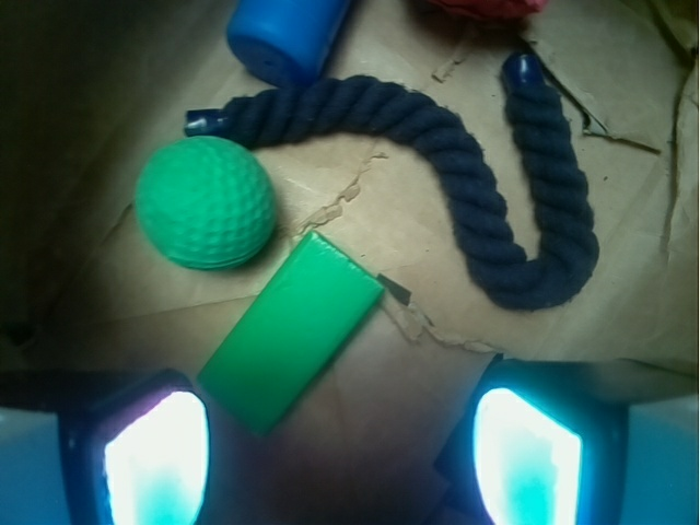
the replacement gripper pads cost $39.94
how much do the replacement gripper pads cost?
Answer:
the replacement gripper pads cost $39.94.
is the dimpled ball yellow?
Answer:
no, it's green
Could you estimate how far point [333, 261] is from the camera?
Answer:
Estimated at 4.4 in.
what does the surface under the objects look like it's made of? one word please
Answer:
cardboard
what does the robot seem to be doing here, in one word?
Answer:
grasping
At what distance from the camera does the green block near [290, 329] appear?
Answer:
Estimated at 4.4 in.
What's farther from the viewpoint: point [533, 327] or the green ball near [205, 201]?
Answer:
My answer is point [533, 327].
